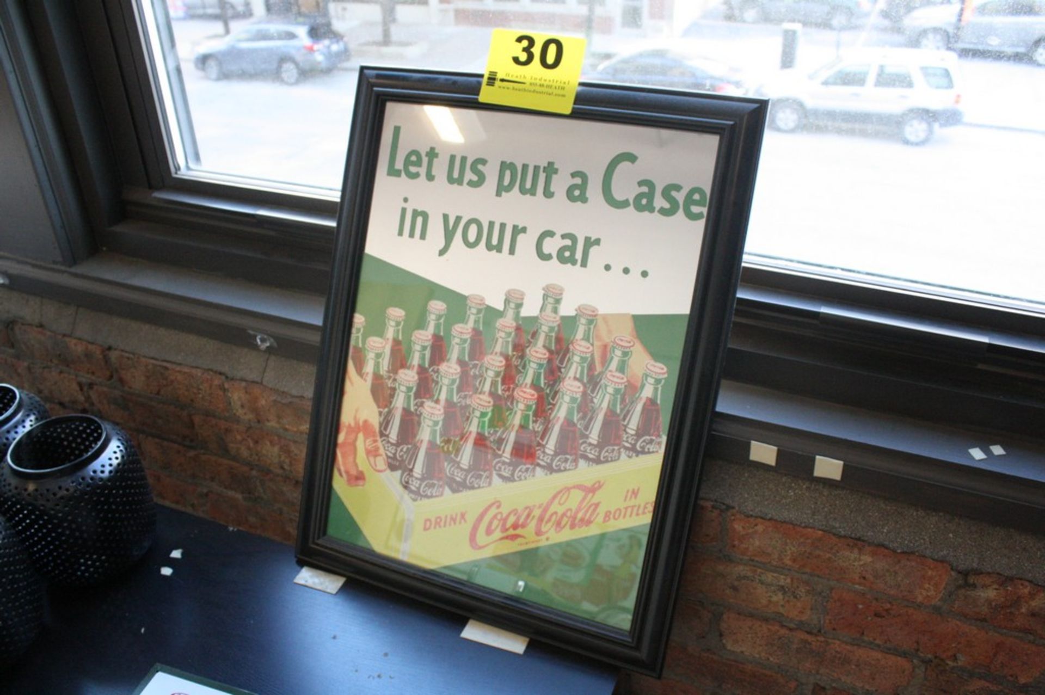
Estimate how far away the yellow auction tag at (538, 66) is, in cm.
84.3
